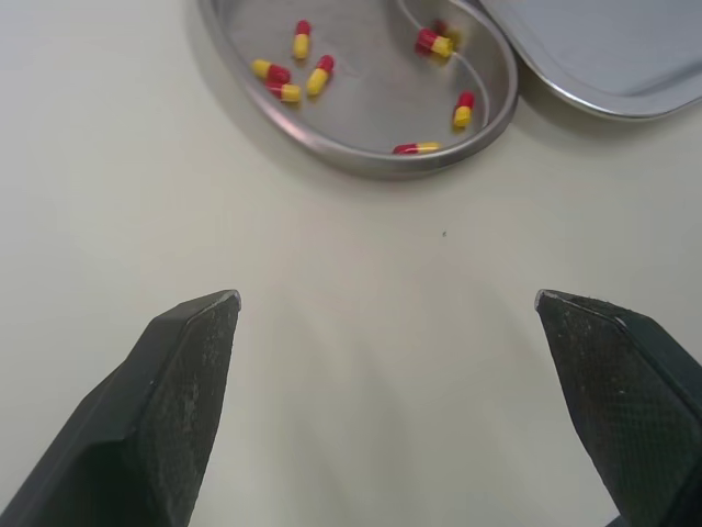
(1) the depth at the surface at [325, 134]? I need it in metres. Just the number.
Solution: 0.199
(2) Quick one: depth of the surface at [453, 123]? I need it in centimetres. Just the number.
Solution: 20.9
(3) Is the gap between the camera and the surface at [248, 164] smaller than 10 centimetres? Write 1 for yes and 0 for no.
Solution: 0
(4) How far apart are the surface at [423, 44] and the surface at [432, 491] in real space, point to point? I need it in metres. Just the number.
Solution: 0.205
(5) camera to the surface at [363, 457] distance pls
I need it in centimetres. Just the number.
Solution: 15.2
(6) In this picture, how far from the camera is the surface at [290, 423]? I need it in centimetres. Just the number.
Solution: 15.1
